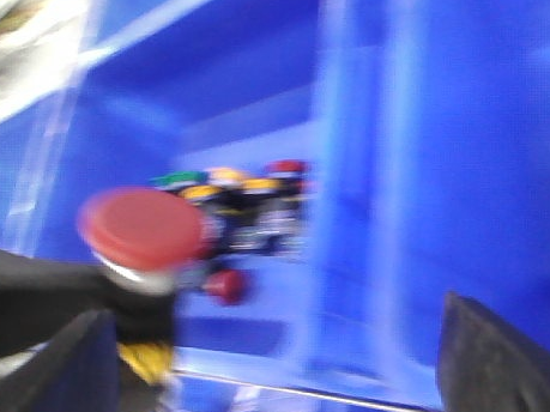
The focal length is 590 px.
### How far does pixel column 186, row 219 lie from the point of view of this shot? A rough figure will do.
18 cm

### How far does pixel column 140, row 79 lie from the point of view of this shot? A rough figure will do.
68 cm

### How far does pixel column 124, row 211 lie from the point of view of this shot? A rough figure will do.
18 cm

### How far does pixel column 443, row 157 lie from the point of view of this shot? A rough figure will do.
33 cm

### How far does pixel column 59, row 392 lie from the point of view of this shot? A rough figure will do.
9 cm

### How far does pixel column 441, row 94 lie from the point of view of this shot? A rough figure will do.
34 cm

